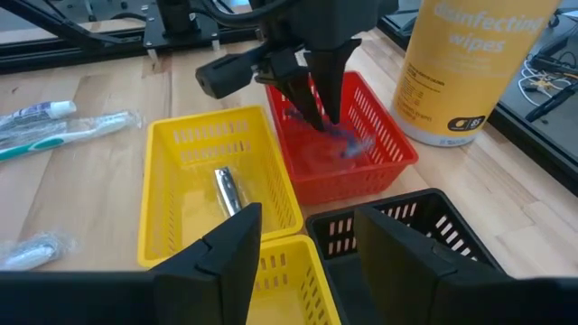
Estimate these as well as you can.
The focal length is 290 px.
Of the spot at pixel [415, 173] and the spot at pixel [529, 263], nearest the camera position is the spot at pixel [529, 263].
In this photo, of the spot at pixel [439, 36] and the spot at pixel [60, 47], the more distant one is the spot at pixel [60, 47].
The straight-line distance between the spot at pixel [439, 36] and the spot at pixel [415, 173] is 13.6 cm.
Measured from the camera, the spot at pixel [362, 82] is 32.6 cm away.
